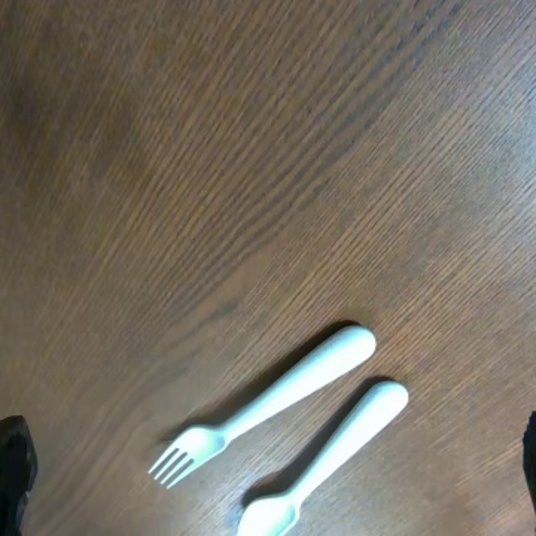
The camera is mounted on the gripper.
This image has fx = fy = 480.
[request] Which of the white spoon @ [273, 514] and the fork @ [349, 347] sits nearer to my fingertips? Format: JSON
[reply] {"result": "fork"}
